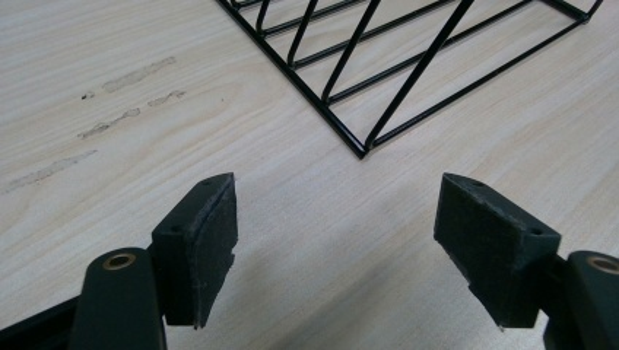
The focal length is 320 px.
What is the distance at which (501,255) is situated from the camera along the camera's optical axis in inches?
2.79

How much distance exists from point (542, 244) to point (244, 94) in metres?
0.140

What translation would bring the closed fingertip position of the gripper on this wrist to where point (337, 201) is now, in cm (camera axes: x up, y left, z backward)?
(-0.4, -0.3, -2.3)

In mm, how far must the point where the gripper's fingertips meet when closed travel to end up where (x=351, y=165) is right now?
36

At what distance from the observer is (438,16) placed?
205 millimetres

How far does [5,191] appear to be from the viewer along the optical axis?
0.134 m

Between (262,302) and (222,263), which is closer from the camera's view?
(222,263)

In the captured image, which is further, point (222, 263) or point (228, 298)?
point (228, 298)

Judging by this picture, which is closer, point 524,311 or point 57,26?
point 524,311

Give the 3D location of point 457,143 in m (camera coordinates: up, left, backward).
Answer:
(0.016, -0.072, -0.154)

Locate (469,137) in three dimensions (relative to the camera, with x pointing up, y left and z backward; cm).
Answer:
(1.9, -7.9, -15.6)

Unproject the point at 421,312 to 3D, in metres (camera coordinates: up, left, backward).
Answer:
(-0.050, -0.041, -0.115)

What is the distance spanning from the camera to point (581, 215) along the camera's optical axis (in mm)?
137

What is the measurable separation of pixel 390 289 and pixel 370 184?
0.045 m

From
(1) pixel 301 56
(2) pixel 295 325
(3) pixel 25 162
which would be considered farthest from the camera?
(1) pixel 301 56

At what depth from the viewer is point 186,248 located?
0.065 meters

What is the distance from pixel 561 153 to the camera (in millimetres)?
153

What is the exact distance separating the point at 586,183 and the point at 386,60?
0.378 feet

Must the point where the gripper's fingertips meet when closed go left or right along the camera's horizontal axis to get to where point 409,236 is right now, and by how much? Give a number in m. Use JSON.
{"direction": "right", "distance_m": 0.031}

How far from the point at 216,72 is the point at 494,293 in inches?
6.27

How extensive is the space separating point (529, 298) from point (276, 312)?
79mm

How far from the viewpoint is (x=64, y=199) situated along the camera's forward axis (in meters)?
0.133

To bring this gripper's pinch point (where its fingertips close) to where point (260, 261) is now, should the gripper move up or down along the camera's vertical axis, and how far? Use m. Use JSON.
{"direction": "down", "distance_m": 0.026}

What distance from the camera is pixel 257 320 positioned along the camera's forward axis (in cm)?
11.3

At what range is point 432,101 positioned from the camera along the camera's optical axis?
0.168 metres

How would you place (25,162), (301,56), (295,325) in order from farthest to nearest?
(301,56) → (25,162) → (295,325)

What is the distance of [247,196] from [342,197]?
4.1 cm
